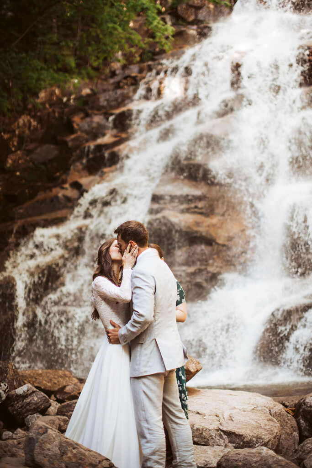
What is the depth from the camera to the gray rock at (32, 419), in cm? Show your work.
Edges: (26, 426), (40, 413)
True size parallel to the image plane ≈ 22.1 cm
Size in pixels = √((40 - 26)² + (426 - 413)²) = 19 px
Focal length ≈ 400 px
Depth = focal length × true size / size in pixels = 400 × 22.1 / 19 = 465.3 cm
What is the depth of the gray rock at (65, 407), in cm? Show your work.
Edges: (77, 399), (69, 419)
True size parallel to the image plane ≈ 27.4 cm
Size in pixels = √((77 - 69)² + (419 - 399)²) = 22 px
Depth = focal length × true size / size in pixels = 400 × 27.4 / 22 = 498.2 cm
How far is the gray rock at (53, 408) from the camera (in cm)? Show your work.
Edges: (55, 400), (49, 415)
True size parallel to the image plane ≈ 20.7 cm
Size in pixels = √((55 - 49)² + (415 - 400)²) = 16 px
Depth = focal length × true size / size in pixels = 400 × 20.7 / 16 = 517.5 cm
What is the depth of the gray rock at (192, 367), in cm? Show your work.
Edges: (188, 355), (188, 381)
True size parallel to the image plane ≈ 31.6 cm
Size in pixels = 381 - 355 = 26 px
Depth = focal length × true size / size in pixels = 400 × 31.6 / 26 = 486.2 cm
